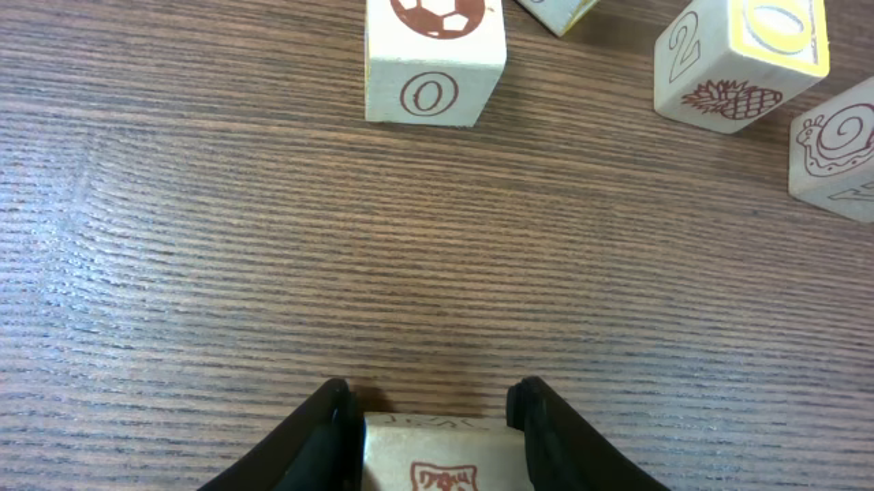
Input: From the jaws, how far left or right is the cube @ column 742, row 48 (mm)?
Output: right by 78 millimetres
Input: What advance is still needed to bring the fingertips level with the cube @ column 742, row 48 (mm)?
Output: 51 millimetres
